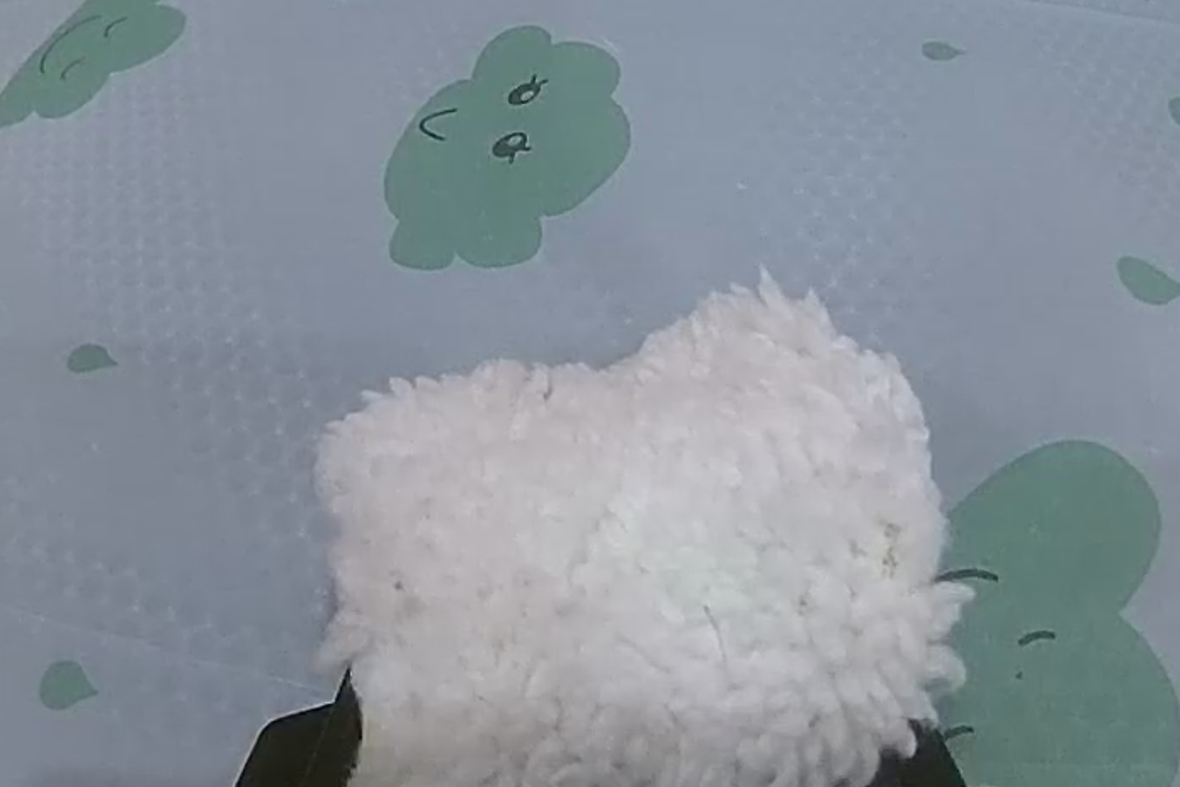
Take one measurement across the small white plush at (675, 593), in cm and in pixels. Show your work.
Physical span ~ 5.1 cm
Edge pixels: (354, 684), (942, 518)
Span in the image = sqrt((942 - 354)**2 + (684 - 518)**2) = 611 px
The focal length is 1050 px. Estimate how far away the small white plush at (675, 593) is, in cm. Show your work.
Distance = focal length * physical span / span in the image = 1050 * 5.1 / 611 = 8.8 cm
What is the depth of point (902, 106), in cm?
18.8
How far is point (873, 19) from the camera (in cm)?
20.7
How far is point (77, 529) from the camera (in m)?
0.140
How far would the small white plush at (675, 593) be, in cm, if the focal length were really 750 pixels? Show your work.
Distance = focal length * physical span / span in the image = 750 * 5.1 / 611 = 6.3 cm
